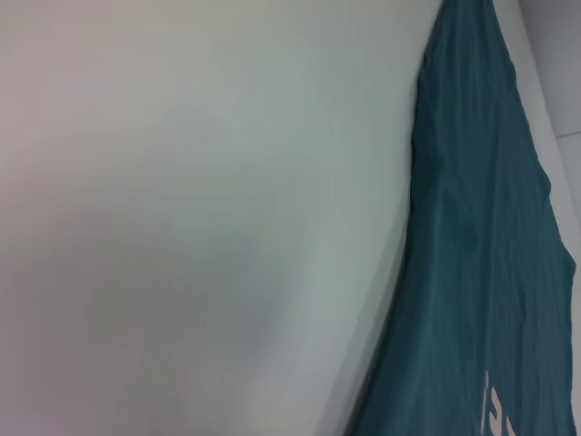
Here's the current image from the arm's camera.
farther object (the spot at <515, 148> | the spot at <438, 288>): the spot at <515, 148>
depth of the spot at <202, 41>: 186 millimeters
estimated depth of the spot at <453, 46>: 469 millimeters
the spot at <342, 200> observed depth: 257 millimeters
the spot at <374, 237> depth estimate: 282 millimeters
